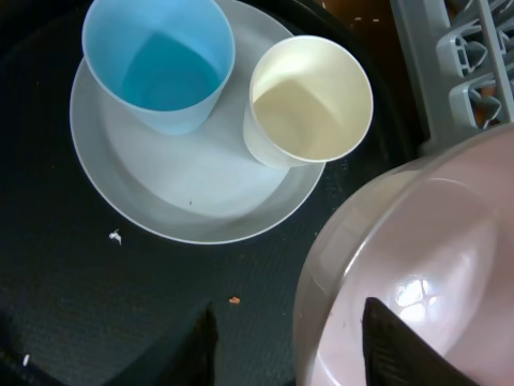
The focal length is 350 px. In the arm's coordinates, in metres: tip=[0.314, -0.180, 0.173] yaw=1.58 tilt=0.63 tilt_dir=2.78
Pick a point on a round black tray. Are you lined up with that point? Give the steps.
Round black tray: pixel (66, 298)
Spot straight below the gripper: (230, 265)
Offset right in the picture ≈ -0.111 m
Offset up in the picture ≈ -0.022 m
Picture right, in the arm's axes = (cos(yaw), sin(yaw)) = (cos(1.58), sin(1.58)) = (-0.009, 1.000)
Picture up, in the arm's axes = (-sin(yaw), cos(yaw)) = (-1.000, -0.009)
Move = offset right · picture right + offset up · picture up = -0.111 · (-0.009, 1.000) + (-0.022) · (-1.000, -0.009) = (0.023, -0.111) m
Target = tip + move = (0.314, -0.180) + (0.023, -0.111) = (0.337, -0.291) m
Length of the move = √(0.023² + (-0.111)²) = 0.113 m
Lined up (within 0.02 m)? 0.113 ≥ 0.02, so no
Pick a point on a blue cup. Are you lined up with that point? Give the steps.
Blue cup: pixel (156, 42)
Spot straight below the gripper: (230, 265)
Offset right in the picture ≈ -0.058 m
Offset up in the picture ≈ 0.151 m
Picture right, in the arm's axes = (cos(yaw), sin(yaw)) = (cos(1.58), sin(1.58)) = (-0.009, 1.000)
Picture up, in the arm's axes = (-sin(yaw), cos(yaw)) = (-1.000, -0.009)
Move = offset right · picture right + offset up · picture up = -0.058 · (-0.009, 1.000) + 0.151 · (-1.000, -0.009) = (-0.150, -0.059) m
Target = tip + move = (0.314, -0.180) + (-0.150, -0.059) = (0.164, -0.239) m
Length of the move = √((-0.150)² + (-0.059)²) = 0.161 m
Lined up (within 0.02 m)? 0.161 ≥ 0.02, so no
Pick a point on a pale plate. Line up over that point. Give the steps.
Pale plate: pixel (187, 183)
Spot straight below the gripper: (230, 265)
Offset right in the picture ≈ -0.034 m
Offset up in the picture ≈ 0.061 m
Picture right, in the arm's axes = (cos(yaw), sin(yaw)) = (cos(1.58), sin(1.58)) = (-0.009, 1.000)
Picture up, in the arm's axes = (-sin(yaw), cos(yaw)) = (-1.000, -0.009)
Move = offset right · picture right + offset up · picture up = -0.034 · (-0.009, 1.000) + 0.061 · (-1.000, -0.009) = (-0.061, -0.035) m
Target = tip + move = (0.314, -0.180) + (-0.061, -0.035) = (0.253, -0.215) m
Length of the move = √((-0.061)² + (-0.035)²) = 0.070 m
Lined up already (within 0.02 m)? 0.070 ≥ 0.02, so no
